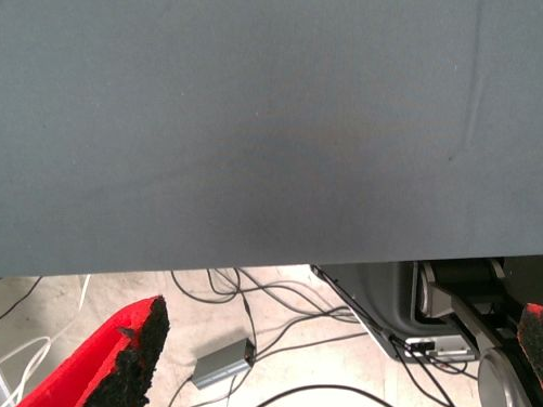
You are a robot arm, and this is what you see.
How far from the small grey box near x=221, y=363 is the surface at x=216, y=298? (in centimeters)
Answer: It comes to 22.5 centimeters.
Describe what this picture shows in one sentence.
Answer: A flat dark grey surface fills the top of the view, with a pale floor below it holding tangled cables, a small grey box and some black and silver equipment, and red gripper fingers with black pads at the sides.
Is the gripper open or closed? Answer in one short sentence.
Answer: The gripper is open.
depth of the small grey box near x=221, y=363
(in centimeters)
Answer: 143.4 centimeters, roughly.
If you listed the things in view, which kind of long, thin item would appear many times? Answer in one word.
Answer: Cables
